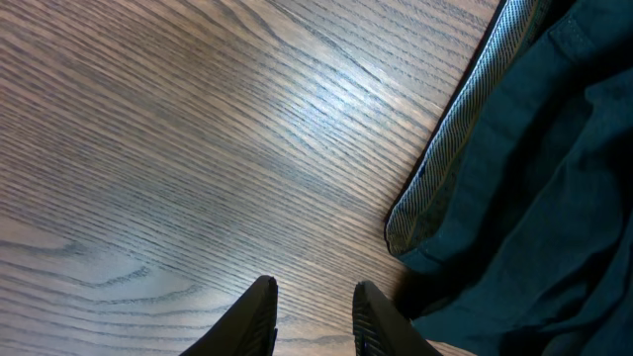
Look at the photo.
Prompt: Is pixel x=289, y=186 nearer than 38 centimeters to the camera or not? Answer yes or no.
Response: yes

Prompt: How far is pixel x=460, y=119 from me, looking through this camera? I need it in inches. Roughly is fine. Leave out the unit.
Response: 8

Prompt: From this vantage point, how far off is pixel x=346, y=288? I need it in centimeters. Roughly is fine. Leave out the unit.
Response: 22

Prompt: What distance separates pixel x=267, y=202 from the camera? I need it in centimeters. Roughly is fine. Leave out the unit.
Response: 19

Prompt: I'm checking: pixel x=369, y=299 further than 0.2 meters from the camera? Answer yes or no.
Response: no

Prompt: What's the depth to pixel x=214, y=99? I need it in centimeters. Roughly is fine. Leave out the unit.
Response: 17

